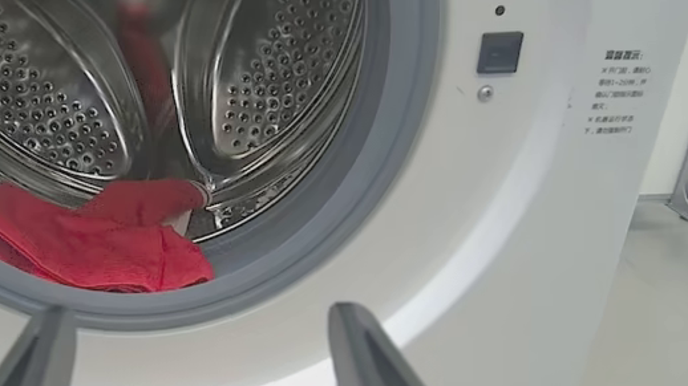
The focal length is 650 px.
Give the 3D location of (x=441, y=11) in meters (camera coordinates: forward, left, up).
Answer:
(0.348, -0.046, 0.089)

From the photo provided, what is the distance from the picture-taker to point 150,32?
0.609 meters

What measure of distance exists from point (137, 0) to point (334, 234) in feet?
1.119

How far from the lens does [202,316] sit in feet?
1.275

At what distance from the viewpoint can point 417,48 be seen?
13.68 inches

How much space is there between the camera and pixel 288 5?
2.138 feet

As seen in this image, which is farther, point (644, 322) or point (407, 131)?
point (644, 322)

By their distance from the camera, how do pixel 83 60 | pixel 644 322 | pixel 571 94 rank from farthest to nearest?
1. pixel 644 322
2. pixel 83 60
3. pixel 571 94

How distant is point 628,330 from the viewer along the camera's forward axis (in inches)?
41.70

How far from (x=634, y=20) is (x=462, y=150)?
0.098 m

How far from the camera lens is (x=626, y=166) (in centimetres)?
39.4

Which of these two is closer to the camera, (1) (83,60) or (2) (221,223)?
(2) (221,223)

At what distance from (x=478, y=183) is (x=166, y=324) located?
199mm

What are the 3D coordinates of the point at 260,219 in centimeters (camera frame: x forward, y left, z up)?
(38.6, 4.9, -1.6)

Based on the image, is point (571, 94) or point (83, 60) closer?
point (571, 94)

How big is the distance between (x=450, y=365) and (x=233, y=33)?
1.258ft

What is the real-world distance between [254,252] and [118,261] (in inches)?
3.27

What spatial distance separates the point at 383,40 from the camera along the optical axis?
1.144 feet

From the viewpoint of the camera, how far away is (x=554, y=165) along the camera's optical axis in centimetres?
38.1

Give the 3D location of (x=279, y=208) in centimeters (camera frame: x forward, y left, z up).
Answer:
(38.1, 3.7, -1.0)

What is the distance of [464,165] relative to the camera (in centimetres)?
38.2

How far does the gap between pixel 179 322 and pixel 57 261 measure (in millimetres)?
84

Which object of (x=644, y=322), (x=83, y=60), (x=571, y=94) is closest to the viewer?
(x=571, y=94)
